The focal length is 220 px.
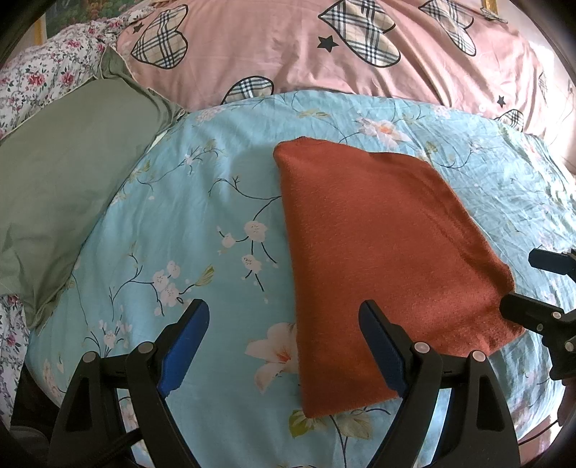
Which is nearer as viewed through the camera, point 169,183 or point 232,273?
point 232,273

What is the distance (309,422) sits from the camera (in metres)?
0.130

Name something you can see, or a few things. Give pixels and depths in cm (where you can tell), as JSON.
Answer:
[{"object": "green pillow", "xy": [61, 194]}, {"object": "rust-orange cloth", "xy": [378, 248], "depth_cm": 18.5}, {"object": "light blue floral bedsheet", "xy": [201, 224], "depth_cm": 27.6}]

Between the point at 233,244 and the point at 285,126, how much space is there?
266 millimetres

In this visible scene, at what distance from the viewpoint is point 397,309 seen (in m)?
0.154

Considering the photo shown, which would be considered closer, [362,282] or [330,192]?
[362,282]

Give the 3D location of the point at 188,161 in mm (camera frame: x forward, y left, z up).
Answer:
(364, 176, 146)

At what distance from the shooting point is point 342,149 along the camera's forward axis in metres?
0.290

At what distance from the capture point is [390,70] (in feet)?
1.183

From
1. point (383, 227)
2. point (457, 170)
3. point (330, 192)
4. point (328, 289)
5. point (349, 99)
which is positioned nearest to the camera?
point (328, 289)

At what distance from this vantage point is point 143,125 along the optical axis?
0.386 metres

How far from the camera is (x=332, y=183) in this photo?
23.5cm

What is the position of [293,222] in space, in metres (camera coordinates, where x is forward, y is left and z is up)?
(0.207, -0.009, 0.017)

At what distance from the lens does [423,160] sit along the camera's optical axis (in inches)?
12.74

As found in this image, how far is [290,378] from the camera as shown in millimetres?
156

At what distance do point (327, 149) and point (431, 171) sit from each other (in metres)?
0.151

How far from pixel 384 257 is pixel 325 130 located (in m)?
0.290

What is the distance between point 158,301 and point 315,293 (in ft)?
0.564
